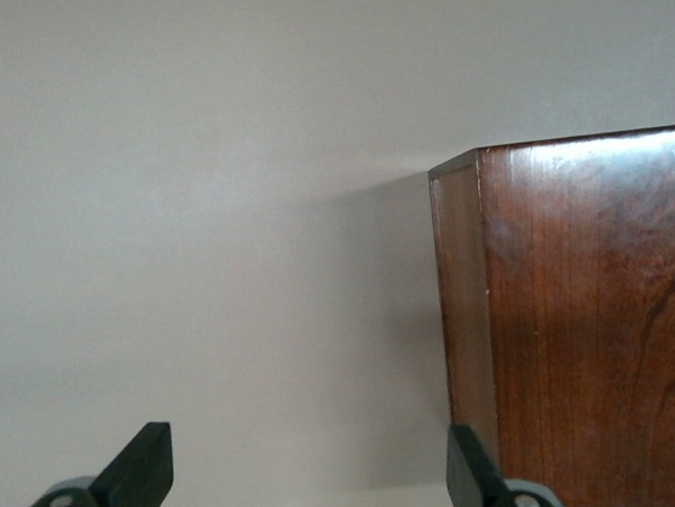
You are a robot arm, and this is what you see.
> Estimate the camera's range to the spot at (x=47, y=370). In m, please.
Looks like 0.608m.
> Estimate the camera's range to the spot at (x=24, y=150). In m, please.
Looks like 0.585m.
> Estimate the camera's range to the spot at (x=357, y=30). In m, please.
Looks like 0.567m.
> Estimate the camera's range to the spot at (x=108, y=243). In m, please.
Looks like 0.593m.
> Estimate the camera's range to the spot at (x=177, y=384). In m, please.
Looks like 0.606m.
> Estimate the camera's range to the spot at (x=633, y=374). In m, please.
Looks like 0.379m.
